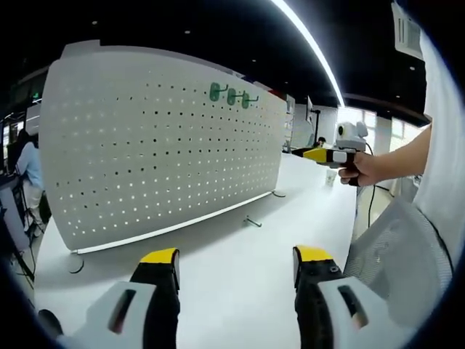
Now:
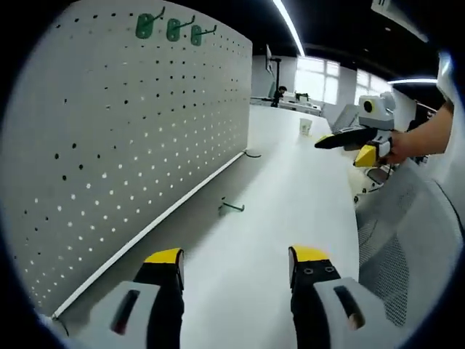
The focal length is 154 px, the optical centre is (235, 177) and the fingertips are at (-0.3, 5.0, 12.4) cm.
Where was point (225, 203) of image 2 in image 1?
[248, 219]
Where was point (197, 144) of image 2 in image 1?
[231, 178]
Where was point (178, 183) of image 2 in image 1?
[204, 203]
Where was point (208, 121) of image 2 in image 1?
[242, 163]
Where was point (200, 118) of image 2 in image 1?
[237, 159]
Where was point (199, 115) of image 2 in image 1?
[237, 157]
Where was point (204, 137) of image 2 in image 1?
[237, 174]
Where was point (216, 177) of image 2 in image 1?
[244, 205]
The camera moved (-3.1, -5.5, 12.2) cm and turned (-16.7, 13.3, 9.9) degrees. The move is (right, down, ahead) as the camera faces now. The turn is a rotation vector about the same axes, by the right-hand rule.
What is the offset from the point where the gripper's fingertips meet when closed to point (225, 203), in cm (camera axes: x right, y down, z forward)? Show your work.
Match in image 1: (248, 219)
Lens distortion: small
With the camera's turn undone = (248, 219) rotated by (16.7, -13.3, -9.9) degrees = (215, 174)
Parallax in y = 174 − 203 = -29 px
Pixels from centre = 174 − 177 = -3 px
Depth = (focal length × move down − pixels from centre × move ahead) / parallax = (154 × (-5.5) − (-3) × 12.2) / (-29) = (-847 − (-36.6)) / (-29) = -810.4 / (-29) = 27.9 cm
Right of the camera = (x − centre x) × depth / focal length = (225 − 235) × 27.9 / 154 = -1.8 cm
Down from the camera = (y − centre y) × depth / focal length = (203 − 177) × 27.9 / 154 = 4.7 cm
Offset = (right, down, depth) − fingertips = (-1.8, 4.7, 27.9) − (-0.3, 5.0, 12.4) = (-1.5, -0.3, 15.5) cm
Is that point where the fingertips would close? no
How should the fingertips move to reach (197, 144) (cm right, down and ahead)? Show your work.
Match in image 1: (231, 178)
Lens distortion: too large to triangulate
Depth ≈ 29.1 cm
Right of the camera ≈ -7.3 cm
Down from the camera ≈ -6.6 cm
Offset = (right, down, depth) − fingertips = (-7.3, -6.6, 29.1) − (-0.3, 5.0, 12.4) = (-7.0, -11.6, 16.7) cm
Is that point where the fingertips would close? no
